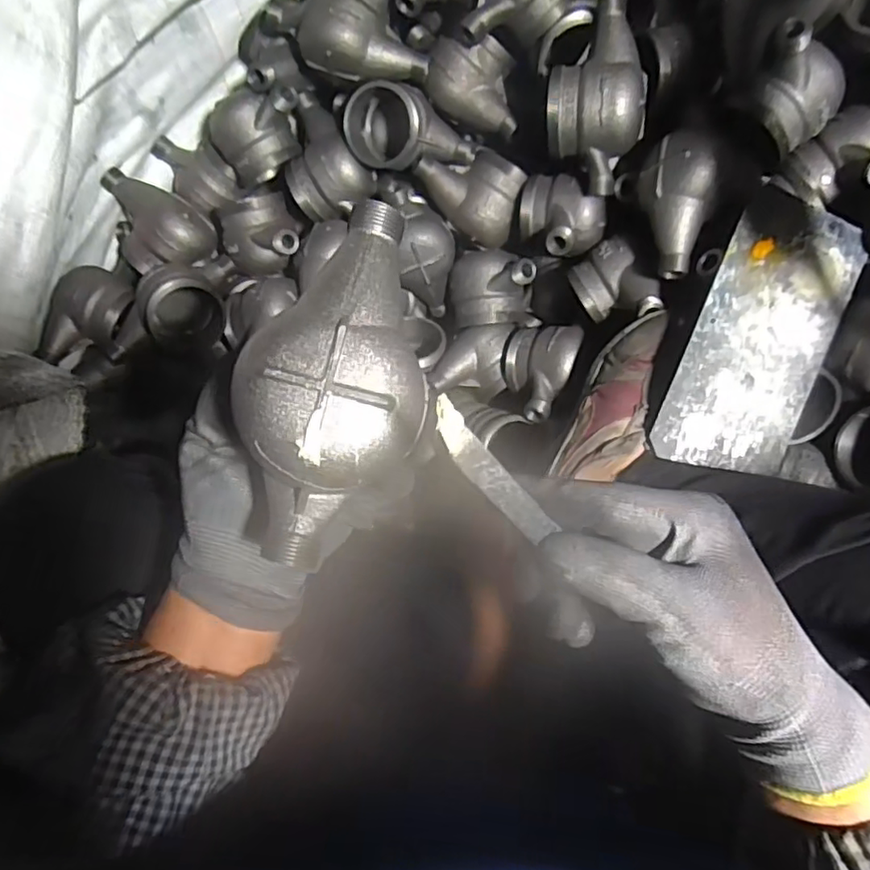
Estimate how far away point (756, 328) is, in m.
0.498
